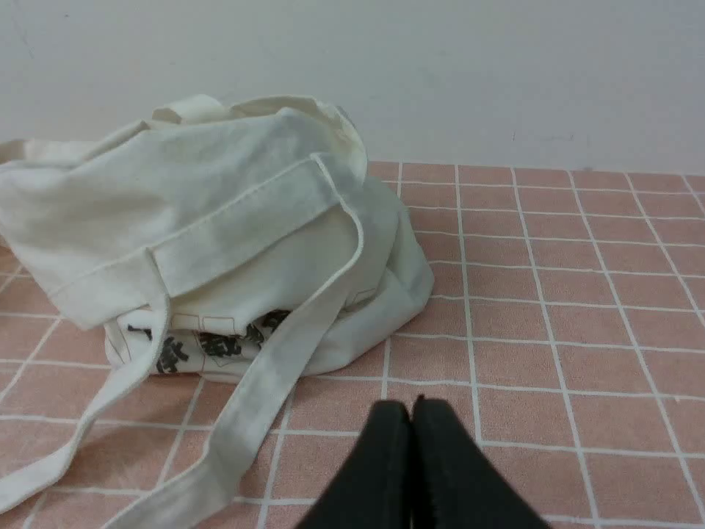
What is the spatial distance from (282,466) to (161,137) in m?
0.151

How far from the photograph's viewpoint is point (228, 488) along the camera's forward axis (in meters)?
0.279

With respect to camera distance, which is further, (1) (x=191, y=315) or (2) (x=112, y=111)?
(2) (x=112, y=111)

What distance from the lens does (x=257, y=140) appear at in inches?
11.36

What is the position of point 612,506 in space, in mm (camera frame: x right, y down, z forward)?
(41, 38, 104)

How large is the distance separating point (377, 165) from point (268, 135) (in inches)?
10.18

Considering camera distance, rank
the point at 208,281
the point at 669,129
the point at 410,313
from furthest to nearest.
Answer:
the point at 669,129 → the point at 410,313 → the point at 208,281

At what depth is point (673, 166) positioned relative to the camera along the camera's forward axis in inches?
21.09

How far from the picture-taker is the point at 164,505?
272 millimetres

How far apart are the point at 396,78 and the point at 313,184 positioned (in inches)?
9.82

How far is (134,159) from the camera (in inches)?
11.02

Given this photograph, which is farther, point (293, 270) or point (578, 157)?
point (578, 157)

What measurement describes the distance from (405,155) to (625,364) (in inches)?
10.62

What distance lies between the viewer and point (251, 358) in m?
0.314

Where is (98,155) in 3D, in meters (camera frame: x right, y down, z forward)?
(-0.104, -0.045, 0.279)

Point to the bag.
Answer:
[199, 228]

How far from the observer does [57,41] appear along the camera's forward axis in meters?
0.515

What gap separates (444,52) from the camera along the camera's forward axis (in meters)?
0.501
